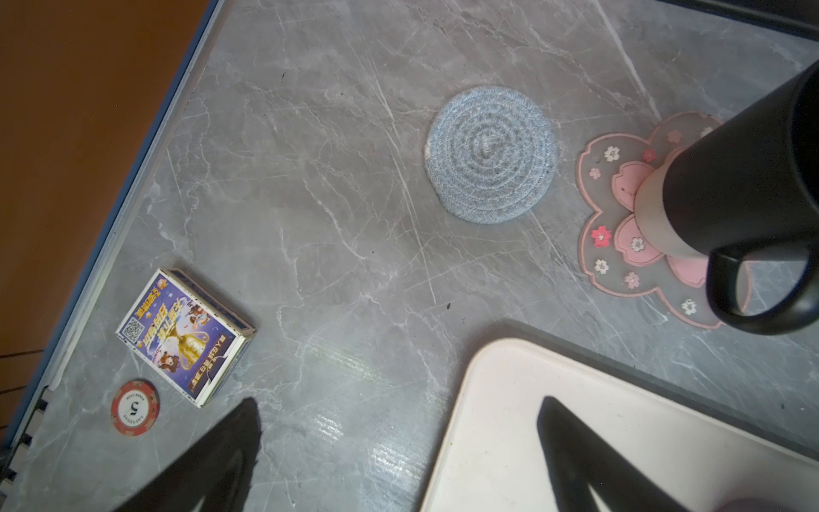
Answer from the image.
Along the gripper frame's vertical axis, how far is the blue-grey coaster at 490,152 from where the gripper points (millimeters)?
Shift 51 mm up.
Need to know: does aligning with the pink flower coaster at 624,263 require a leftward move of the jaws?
No.
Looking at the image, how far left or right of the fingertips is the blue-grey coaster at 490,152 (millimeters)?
Maybe 77 mm to the right.
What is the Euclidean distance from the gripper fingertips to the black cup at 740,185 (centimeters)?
Approximately 19.3 cm.
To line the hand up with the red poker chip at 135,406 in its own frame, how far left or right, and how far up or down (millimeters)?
It's 212 mm to the left and 122 mm down.
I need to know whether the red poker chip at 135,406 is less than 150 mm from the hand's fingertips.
No.
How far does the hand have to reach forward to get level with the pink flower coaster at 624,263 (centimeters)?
The pink flower coaster at 624,263 is 12.7 cm ahead.
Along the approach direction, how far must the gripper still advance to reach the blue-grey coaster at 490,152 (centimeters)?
Looks like 17.9 cm.
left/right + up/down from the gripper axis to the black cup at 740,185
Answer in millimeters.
To center the black cup at 740,185 on the tool axis, the gripper moves 169 mm to the right and 51 mm up.
